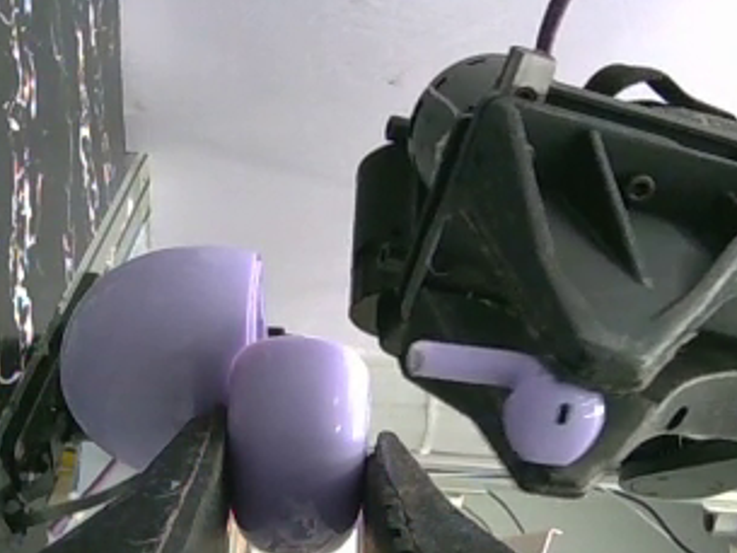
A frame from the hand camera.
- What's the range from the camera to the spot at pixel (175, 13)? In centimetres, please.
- Around 74.4 cm.
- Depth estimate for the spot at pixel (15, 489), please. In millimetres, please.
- It's 496 mm away.
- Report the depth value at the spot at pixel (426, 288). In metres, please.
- It's about 0.228 m away.
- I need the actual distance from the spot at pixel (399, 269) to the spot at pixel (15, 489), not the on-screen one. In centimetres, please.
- I get 27.4 cm.
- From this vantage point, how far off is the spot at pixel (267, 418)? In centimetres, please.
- Maybe 13.8 cm.
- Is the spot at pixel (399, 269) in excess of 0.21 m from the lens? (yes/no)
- yes
